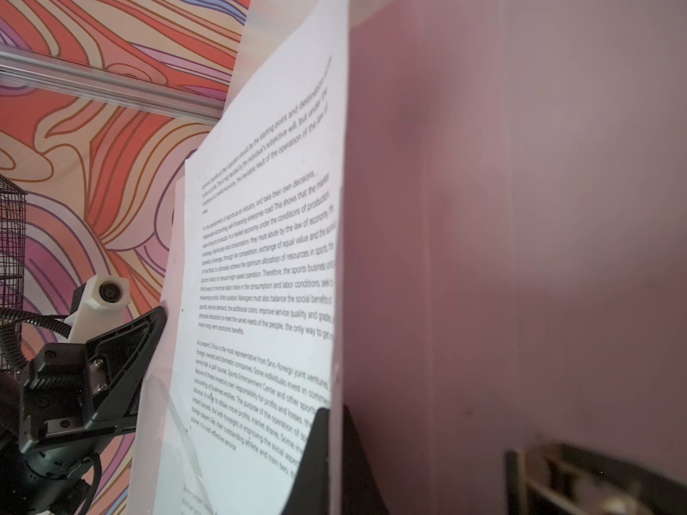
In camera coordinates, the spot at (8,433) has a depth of 8.5in.
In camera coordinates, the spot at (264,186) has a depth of 5.5in.
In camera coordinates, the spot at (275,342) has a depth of 5.0in.
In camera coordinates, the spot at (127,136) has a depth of 19.5in.
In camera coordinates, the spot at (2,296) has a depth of 14.9in.
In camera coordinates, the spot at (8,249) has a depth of 15.5in.
